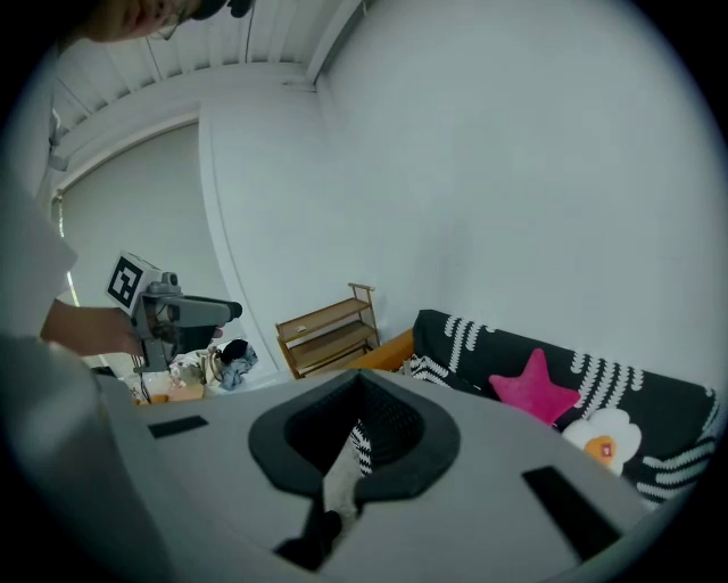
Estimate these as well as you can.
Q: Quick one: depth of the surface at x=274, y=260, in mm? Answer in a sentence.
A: In camera coordinates, the surface at x=274, y=260 has a depth of 1160 mm.
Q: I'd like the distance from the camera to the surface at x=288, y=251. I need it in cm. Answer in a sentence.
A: The estimated depth of the surface at x=288, y=251 from the camera is 120.0 cm.
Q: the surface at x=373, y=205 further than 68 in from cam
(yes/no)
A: no
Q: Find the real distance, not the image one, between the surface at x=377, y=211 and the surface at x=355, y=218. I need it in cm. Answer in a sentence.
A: The straight-line distance between the surface at x=377, y=211 and the surface at x=355, y=218 is 25.7 cm.
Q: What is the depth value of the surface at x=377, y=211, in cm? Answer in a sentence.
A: The camera is separated from the surface at x=377, y=211 by 109.9 cm.
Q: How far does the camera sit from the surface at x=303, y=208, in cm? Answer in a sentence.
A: The surface at x=303, y=208 sits 121.8 cm from the camera.
